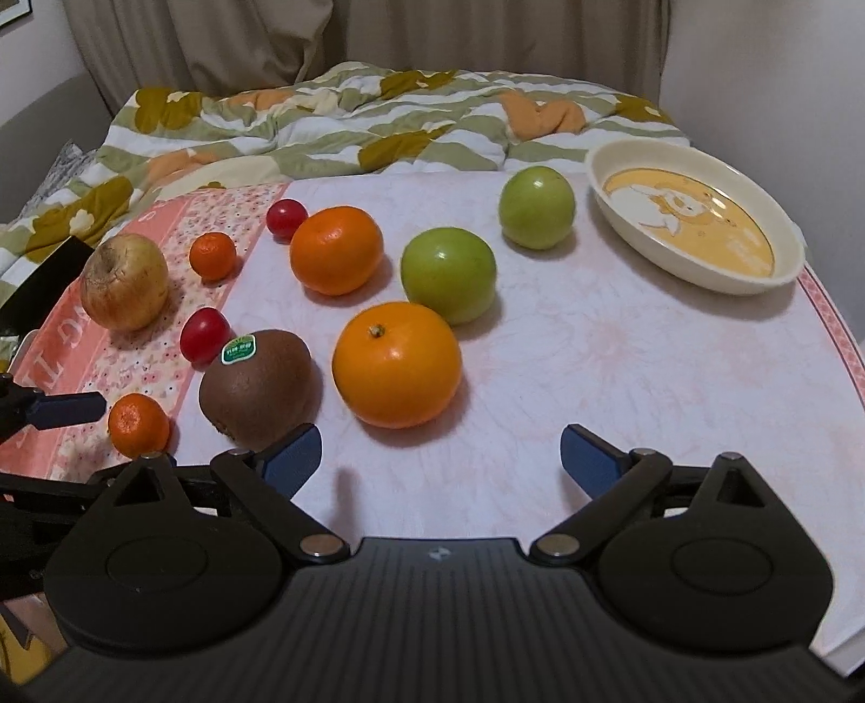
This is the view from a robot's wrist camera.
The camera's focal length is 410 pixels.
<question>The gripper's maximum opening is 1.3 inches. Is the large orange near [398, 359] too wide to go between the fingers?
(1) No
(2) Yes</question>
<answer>2</answer>
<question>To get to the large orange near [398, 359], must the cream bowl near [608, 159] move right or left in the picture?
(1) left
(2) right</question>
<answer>1</answer>
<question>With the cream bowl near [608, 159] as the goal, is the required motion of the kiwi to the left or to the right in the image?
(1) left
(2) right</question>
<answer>2</answer>
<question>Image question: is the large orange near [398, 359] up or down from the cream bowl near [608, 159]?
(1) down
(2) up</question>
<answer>1</answer>
